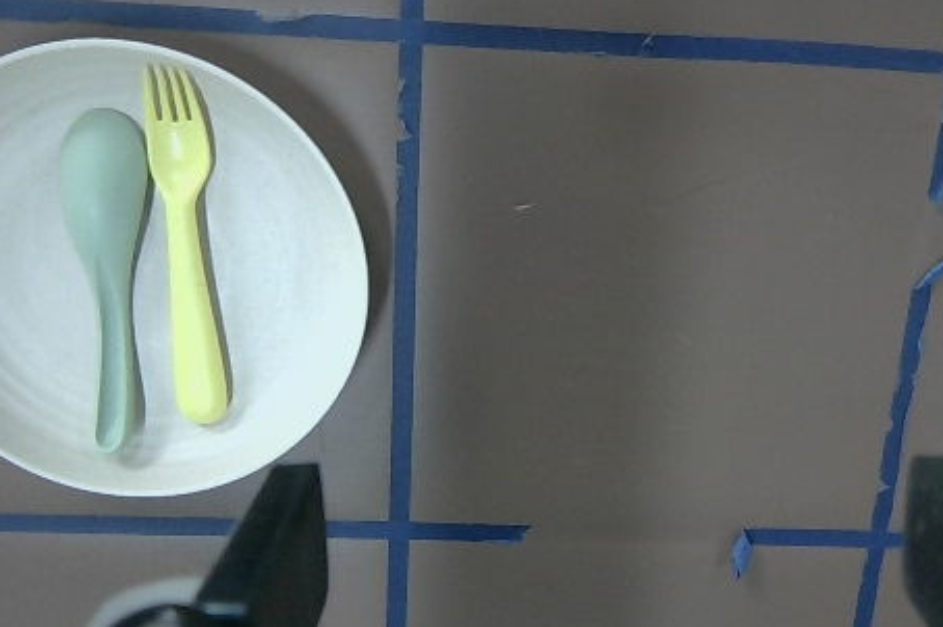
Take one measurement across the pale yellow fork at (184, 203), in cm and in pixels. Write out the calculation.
Actual size ≈ 15.6 cm
Edge pixels: (175, 68), (201, 424)
Size in the image = √((201 - 175)² + (424 - 68)²) = 357 px
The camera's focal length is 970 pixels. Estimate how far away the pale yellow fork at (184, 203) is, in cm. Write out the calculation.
Depth = focal length · actual size / size in the image = 970 · 15.6 / 357 = 42.4 cm
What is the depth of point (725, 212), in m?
0.43
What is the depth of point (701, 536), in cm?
47.8
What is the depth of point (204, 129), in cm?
40.3
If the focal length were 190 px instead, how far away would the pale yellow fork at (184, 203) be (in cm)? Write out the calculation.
Depth = focal length · actual size / size in the image = 190 · 15.6 / 357 = 8.3 cm
